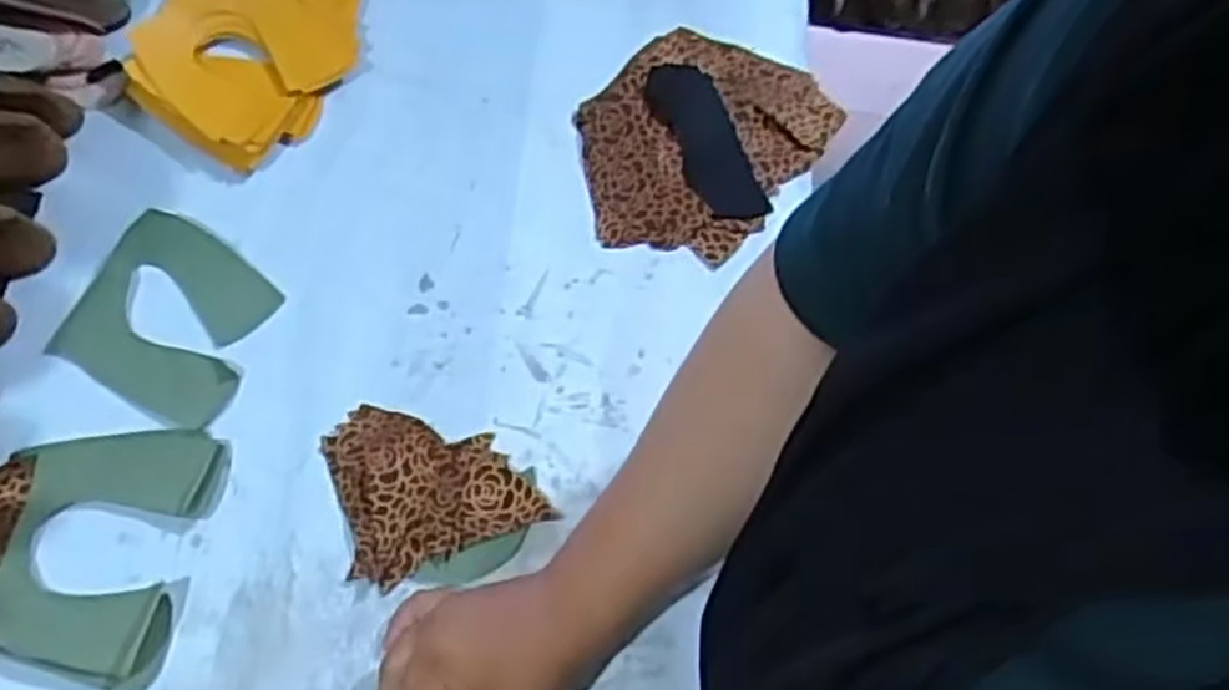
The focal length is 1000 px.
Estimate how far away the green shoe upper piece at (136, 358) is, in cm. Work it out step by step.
Edges: (220, 238), (123, 398)
Real size ≈ 12.8 cm
Size in the image = √((220 - 123)² + (398 - 238)²) = 187 px
Distance from the camera = focal length × real size / size in the image = 1000 × 12.8 / 187 = 68.4 cm
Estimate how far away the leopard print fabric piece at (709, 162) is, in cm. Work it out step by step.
Edges: (604, 247), (796, 67)
Real size ≈ 20.0 cm
Size in the image = √((796 - 604)² + (247 - 67)²) = 263 px
Distance from the camera = focal length × real size / size in the image = 1000 × 20.0 / 263 = 76.0 cm
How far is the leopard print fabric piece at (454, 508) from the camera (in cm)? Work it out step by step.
Edges: (341, 511), (558, 511)
Real size ≈ 13.9 cm
Size in the image = 558 - 341 = 217 px
Distance from the camera = focal length × real size / size in the image = 1000 × 13.9 / 217 = 64.1 cm
